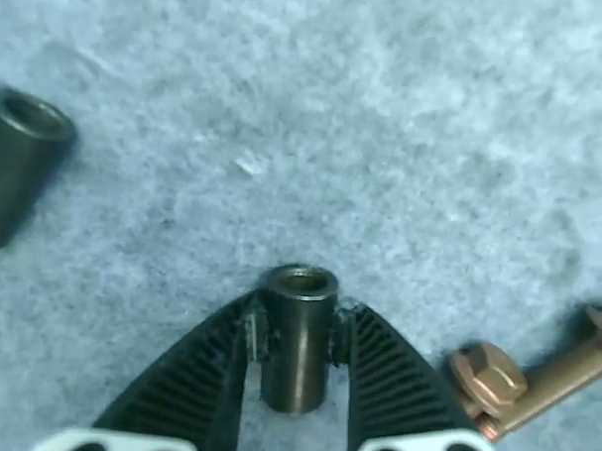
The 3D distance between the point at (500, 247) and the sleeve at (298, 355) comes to 5.7 centimetres.
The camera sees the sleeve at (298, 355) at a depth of 11.0 centimetres.
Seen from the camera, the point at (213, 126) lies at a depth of 10.4 centimetres.
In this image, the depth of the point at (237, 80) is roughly 10.0 centimetres.
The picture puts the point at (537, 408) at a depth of 11.9 centimetres.
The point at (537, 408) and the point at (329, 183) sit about 8.2 centimetres from each other.
